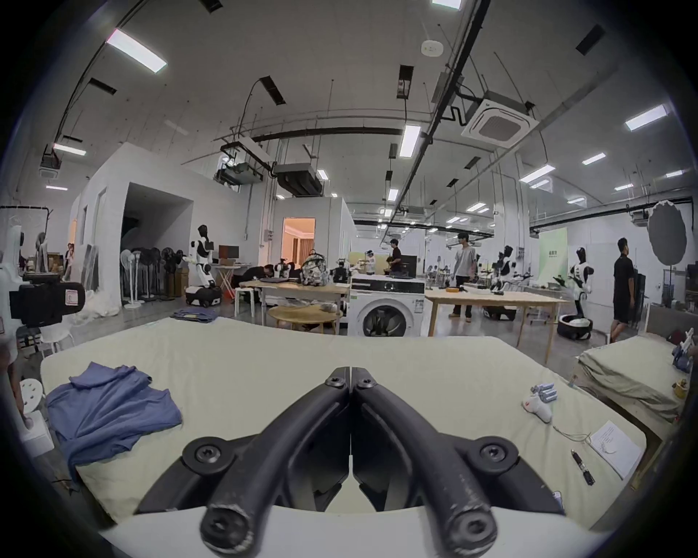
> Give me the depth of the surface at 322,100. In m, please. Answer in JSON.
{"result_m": 4.046}
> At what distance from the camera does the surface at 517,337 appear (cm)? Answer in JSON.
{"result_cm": 253.4}
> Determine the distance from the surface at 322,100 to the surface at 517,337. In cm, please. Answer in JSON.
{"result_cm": 674.2}
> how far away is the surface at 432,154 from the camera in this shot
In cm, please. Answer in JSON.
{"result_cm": 629.7}
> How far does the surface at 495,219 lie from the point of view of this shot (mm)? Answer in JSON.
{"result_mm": 5606}
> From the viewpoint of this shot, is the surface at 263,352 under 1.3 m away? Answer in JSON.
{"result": true}
